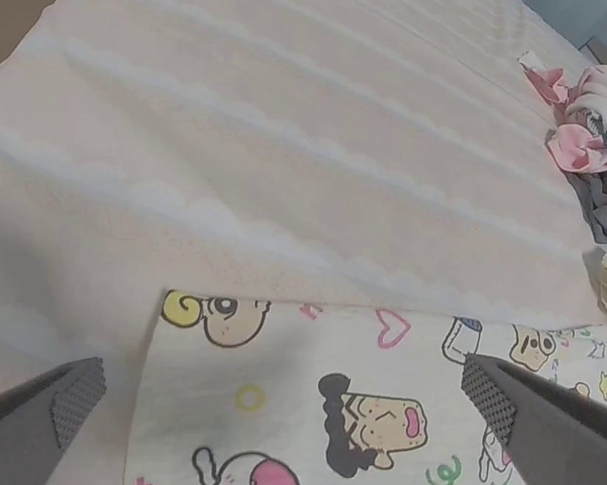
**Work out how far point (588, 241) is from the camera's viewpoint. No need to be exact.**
38 cm from the camera.

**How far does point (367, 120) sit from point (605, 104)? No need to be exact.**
approx 44 cm

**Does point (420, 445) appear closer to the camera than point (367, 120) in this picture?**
Yes

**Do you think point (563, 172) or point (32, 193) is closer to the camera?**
Point (32, 193) is the nearer one.

